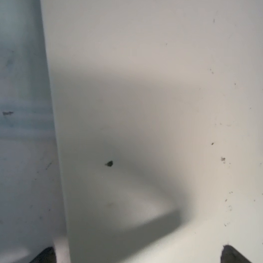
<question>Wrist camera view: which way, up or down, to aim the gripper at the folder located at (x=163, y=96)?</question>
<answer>Up</answer>
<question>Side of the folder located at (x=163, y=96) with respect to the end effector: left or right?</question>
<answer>Right</answer>
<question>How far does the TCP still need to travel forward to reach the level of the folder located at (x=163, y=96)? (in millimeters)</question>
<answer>Around 48 millimeters</answer>
